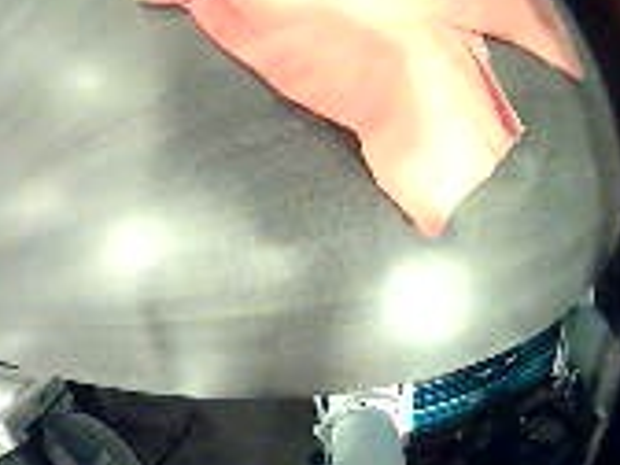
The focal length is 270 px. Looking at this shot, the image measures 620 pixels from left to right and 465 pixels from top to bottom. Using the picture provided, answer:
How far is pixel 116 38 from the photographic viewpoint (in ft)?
0.633

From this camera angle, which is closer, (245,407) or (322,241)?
(322,241)

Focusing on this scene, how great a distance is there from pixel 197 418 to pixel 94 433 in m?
0.577

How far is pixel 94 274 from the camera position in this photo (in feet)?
0.763

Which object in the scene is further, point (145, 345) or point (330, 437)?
point (330, 437)

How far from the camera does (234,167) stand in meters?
0.227

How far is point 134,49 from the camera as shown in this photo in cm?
19.8

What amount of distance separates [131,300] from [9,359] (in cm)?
35.0

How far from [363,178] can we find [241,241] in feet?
0.367

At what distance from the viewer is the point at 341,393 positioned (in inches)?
10.81

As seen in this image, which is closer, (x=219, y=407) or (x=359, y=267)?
(x=359, y=267)

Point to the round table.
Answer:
[145,190]

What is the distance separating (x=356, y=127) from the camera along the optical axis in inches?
7.88

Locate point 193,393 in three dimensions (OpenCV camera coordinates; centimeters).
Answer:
(-11.3, 18.4, 26.8)

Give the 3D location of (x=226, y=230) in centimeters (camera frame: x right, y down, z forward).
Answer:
(-6.9, -0.2, 23.6)

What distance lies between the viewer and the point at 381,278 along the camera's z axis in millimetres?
255

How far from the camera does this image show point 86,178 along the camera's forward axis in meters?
0.214

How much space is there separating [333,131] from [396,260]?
114 mm
